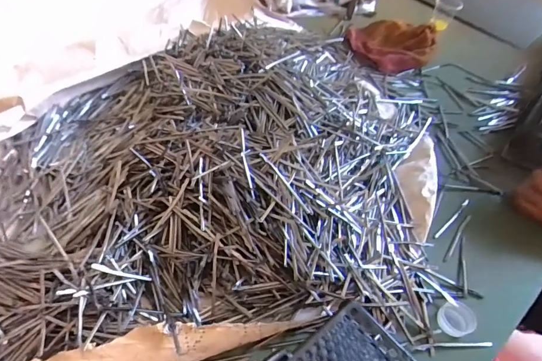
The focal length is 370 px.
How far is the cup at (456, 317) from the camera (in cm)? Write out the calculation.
Opposite edges: (436, 319), (477, 319)
Real size: about 5.2 cm
Size in pixels = 477 - 436 = 41 px
Depth = focal length * real size / size in pixels = 370 * 5.2 / 41 = 46.9 cm
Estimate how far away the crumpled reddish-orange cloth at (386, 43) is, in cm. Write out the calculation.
Opposite edges: (346, 37), (437, 38)
Real size: about 20.9 cm
Size in pixels = sqrt((437 - 346)^2 + (38 - 37)^2) = 91 px
Depth = focal length * real size / size in pixels = 370 * 20.9 / 91 = 85.0 cm
